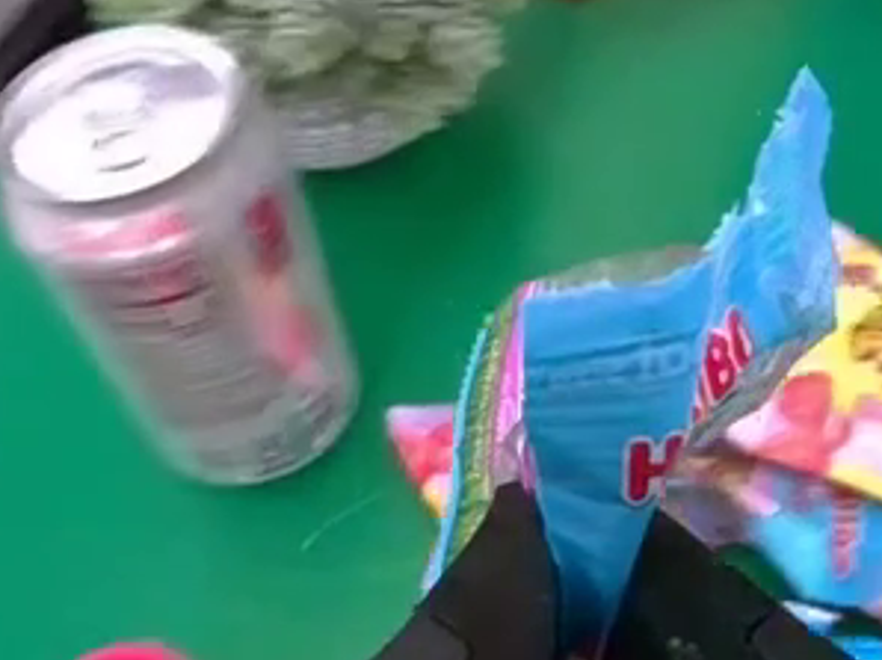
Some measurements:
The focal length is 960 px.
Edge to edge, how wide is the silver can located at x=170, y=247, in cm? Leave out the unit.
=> 5.9
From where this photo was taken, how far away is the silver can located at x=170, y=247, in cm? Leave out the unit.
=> 20.1
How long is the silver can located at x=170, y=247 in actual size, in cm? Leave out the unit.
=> 12.8
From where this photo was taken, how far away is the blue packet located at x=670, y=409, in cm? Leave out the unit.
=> 8.1
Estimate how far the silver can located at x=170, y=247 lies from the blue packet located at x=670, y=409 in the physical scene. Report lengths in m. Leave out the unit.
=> 0.145
